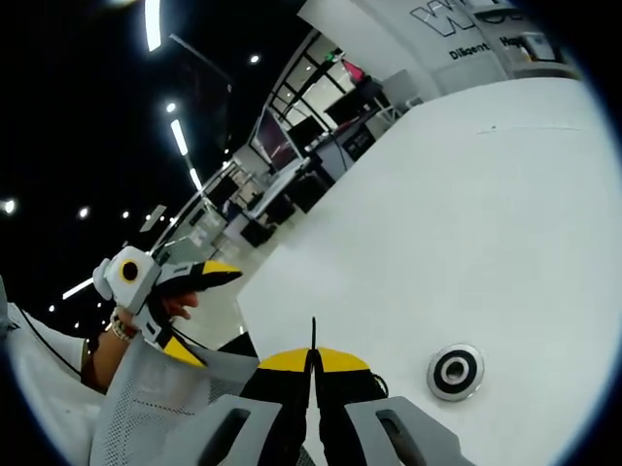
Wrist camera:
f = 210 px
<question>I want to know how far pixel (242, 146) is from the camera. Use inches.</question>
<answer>193.5 in, roughly.</answer>
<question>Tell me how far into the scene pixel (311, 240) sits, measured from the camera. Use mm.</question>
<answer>450 mm or so.</answer>
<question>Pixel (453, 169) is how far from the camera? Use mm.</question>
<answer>It's about 266 mm away.</answer>
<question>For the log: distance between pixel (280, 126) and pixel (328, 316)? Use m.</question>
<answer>Somewhere around 0.580 m.</answer>
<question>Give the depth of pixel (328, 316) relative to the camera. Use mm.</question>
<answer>248 mm, roughly.</answer>
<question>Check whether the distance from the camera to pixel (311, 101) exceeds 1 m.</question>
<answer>yes</answer>
